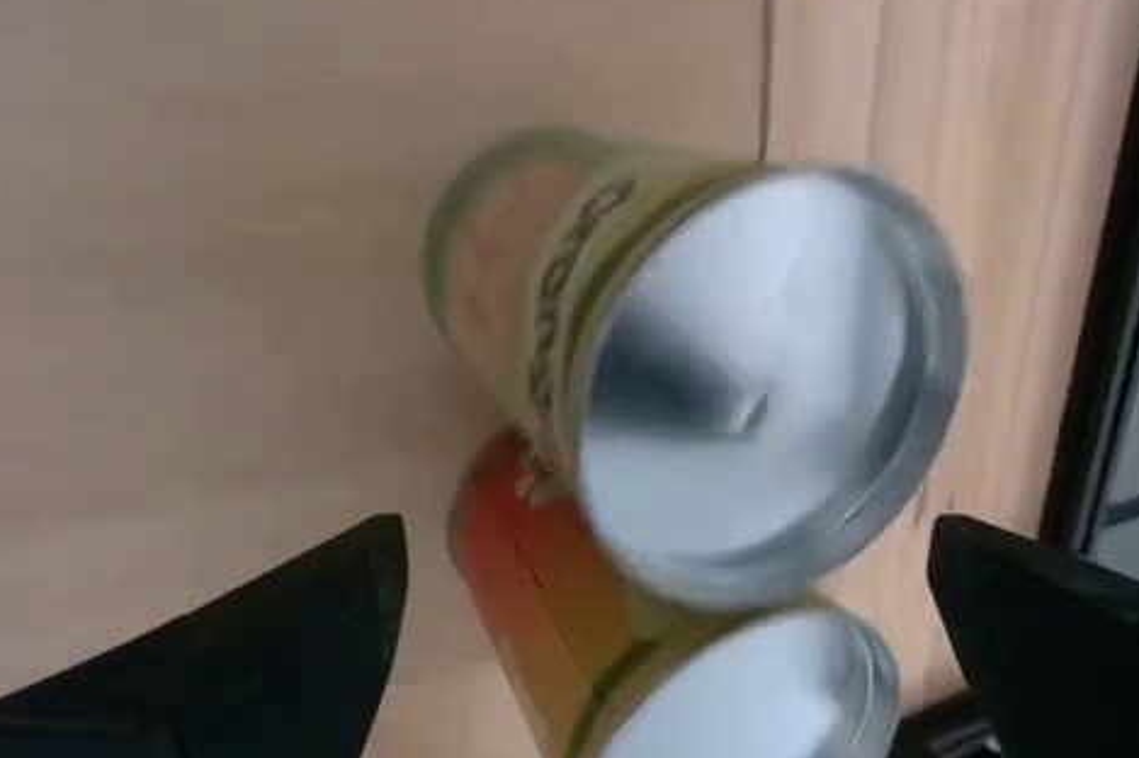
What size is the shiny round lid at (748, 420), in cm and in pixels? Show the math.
Actual size: about 6.8 cm
Edges: (642, 580), (901, 192)
Apparent size = sqrt((901 - 642)^2 + (580 - 192)^2) = 467 px
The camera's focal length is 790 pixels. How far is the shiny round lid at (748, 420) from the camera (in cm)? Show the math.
Depth = focal length * actual size / apparent size = 790 * 6.8 / 467 = 11.5 cm
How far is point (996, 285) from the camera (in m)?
0.330
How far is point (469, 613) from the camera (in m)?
0.226
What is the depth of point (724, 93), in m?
0.200
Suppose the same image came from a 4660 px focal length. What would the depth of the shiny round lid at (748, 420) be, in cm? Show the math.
Depth = focal length * actual size / apparent size = 4660 * 6.8 / 467 = 67.9 cm
